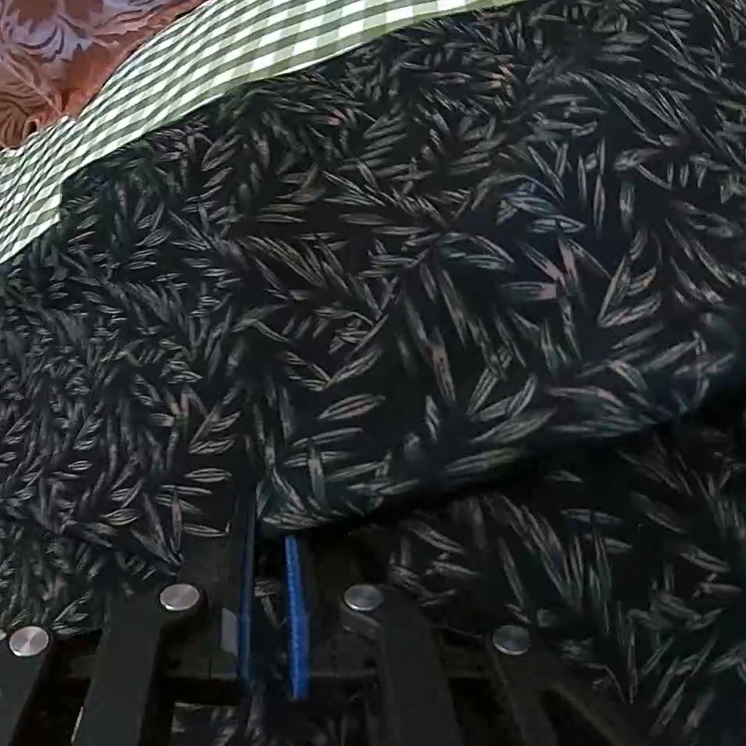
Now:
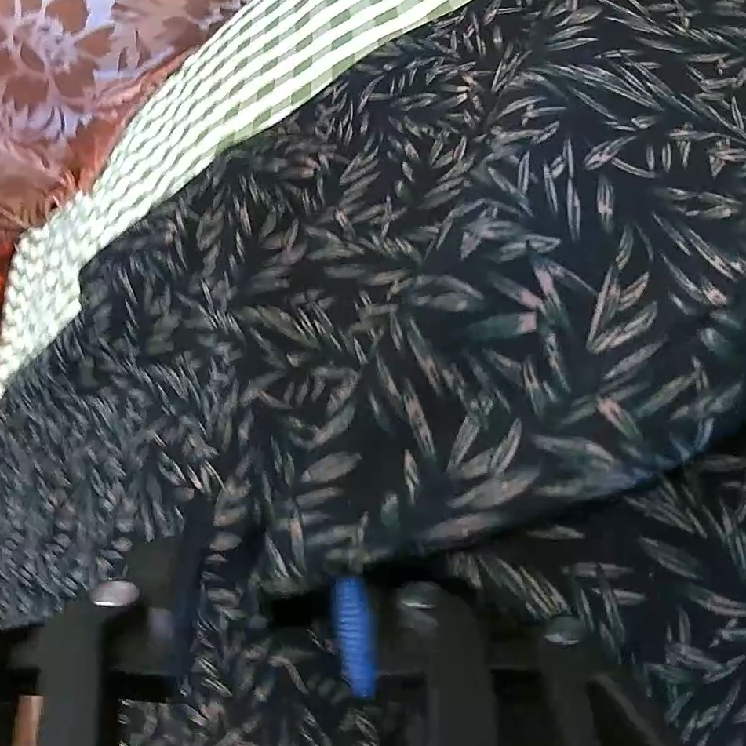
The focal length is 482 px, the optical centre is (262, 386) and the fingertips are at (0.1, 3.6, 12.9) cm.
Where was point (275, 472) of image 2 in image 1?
[268, 405]
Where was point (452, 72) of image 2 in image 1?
[489, 60]
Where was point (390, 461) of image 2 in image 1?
[410, 404]
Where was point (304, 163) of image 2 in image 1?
[330, 112]
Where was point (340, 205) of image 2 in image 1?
[362, 158]
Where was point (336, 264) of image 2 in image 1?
[352, 211]
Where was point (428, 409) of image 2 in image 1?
[452, 358]
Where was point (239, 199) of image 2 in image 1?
[259, 132]
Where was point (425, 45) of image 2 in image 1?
[466, 30]
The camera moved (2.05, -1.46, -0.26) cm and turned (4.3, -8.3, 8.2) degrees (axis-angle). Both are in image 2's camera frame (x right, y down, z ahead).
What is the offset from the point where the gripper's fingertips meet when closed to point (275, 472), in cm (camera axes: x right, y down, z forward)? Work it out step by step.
Match in image 1: (268, 405)
Lens distortion: small
With the camera's turn undone = (268, 405) rotated by (-4.3, 8.3, -8.2) degrees = (344, 436)
Parallax in x = 344 - 275 = 69 px
Pixels from centre = 344 - 262 = 82 px
Depth = (focal length * move right - pixels from centre * move ahead) / parallax = (482 * 2.05 - 82 * (-0.26)) / 69 = (988.1 - (-21.32)) / 69 = 1009.42 / 69 = 14.6 cm
Right of the camera = (x - centre x) * depth / focal length = (275 - 262) * 14.6 / 482 = 0.4 cm
Down from the camera = (y - centre y) * depth / focal length = (472 - 386) * 14.6 / 482 = 2.6 cm
From the fingertips = (right, down, depth) - fingertips = (0.4, 2.6, 14.6) - (0.1, 3.6, 12.9) = (0.3, -1.0, 1.7) cm
Between the fingers? no
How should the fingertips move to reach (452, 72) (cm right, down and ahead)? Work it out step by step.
Match in image 1: (489, 60)
Lens distortion: too large to triangulate
Estimated depth: about 14.9 cm
Right of the camera: about 7.5 cm
Down from the camera: about -12.3 cm
From the fingertips = (right, down, depth) - fingertips = (7.5, -12.3, 14.9) - (0.1, 3.6, 12.9) = (7.4, -15.9, 2.0) cm
Between the fingers? no
